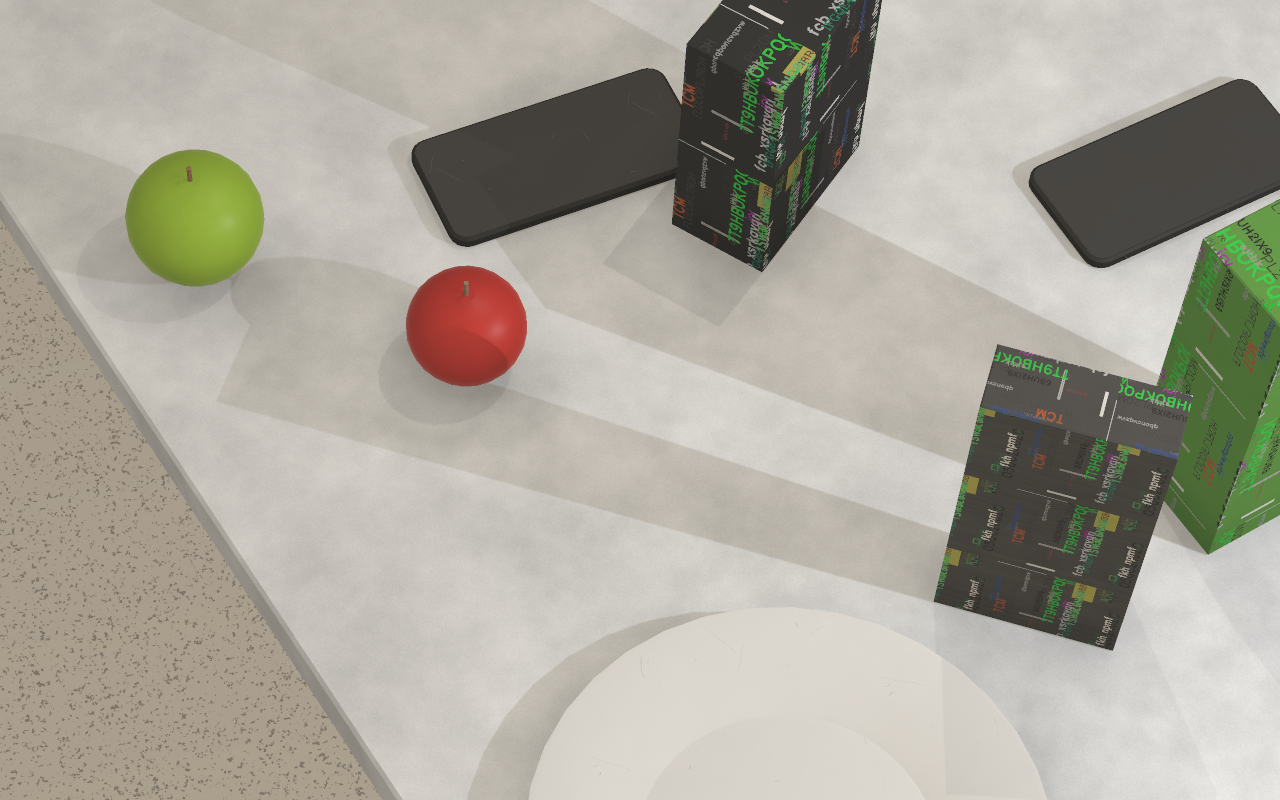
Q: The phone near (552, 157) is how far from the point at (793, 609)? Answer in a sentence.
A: distance from the point at (793, 609) to the phone near (552, 157) is roughly 1.0 ft
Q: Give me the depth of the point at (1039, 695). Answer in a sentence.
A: Seen from the camera, the point at (1039, 695) lies at a depth of 5.3 ft.
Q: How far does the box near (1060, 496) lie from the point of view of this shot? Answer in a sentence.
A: The distance from the camera to the box near (1060, 496) comes out to 5.0 ft.
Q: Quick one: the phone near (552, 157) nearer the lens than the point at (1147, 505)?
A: No
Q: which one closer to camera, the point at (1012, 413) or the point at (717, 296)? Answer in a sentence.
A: Of the point at (1012, 413) and the point at (717, 296), the shallower in depth is the point at (1012, 413).
